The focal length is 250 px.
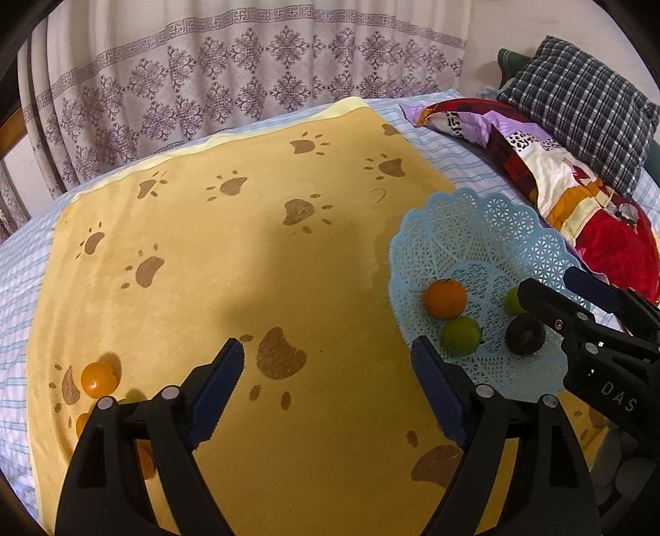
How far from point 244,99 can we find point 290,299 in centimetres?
66.7

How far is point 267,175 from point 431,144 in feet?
1.04

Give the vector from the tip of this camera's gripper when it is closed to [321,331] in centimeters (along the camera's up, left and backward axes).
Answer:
(-1.4, 0.5, -7.5)

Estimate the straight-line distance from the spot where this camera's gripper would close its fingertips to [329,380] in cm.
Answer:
7.1

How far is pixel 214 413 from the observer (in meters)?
0.08

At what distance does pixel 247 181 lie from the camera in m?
0.33

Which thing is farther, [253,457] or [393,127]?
[393,127]

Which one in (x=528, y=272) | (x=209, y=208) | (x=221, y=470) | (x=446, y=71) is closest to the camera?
(x=221, y=470)

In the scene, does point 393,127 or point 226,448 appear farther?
point 393,127

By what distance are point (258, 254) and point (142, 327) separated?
144mm

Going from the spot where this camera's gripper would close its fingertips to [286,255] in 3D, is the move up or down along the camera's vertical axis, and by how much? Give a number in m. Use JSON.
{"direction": "up", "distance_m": 0.052}

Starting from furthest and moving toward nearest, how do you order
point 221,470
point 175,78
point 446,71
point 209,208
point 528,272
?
point 446,71 > point 175,78 > point 209,208 > point 528,272 > point 221,470

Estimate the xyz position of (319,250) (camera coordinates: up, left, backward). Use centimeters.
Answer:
(2.2, 0.8, -25.3)

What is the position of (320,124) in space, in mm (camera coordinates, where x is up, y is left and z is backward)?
(264, 12, -399)

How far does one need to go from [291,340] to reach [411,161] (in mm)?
307

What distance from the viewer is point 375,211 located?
0.937 ft

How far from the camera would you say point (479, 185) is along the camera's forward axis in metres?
0.34

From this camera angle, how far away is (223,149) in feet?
1.22

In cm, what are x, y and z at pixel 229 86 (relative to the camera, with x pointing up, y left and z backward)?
(55.0, 28.9, -56.0)

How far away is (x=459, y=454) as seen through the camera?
0.14m

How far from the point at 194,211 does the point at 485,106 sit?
0.55 meters

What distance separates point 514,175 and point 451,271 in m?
0.26

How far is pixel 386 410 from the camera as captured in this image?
0.553 ft

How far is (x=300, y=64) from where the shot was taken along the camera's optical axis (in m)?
0.55

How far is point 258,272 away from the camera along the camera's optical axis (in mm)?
241

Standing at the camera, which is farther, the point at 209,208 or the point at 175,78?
the point at 175,78

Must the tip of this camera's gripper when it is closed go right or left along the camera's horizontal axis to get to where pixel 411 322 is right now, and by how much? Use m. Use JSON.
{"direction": "right", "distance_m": 0.064}
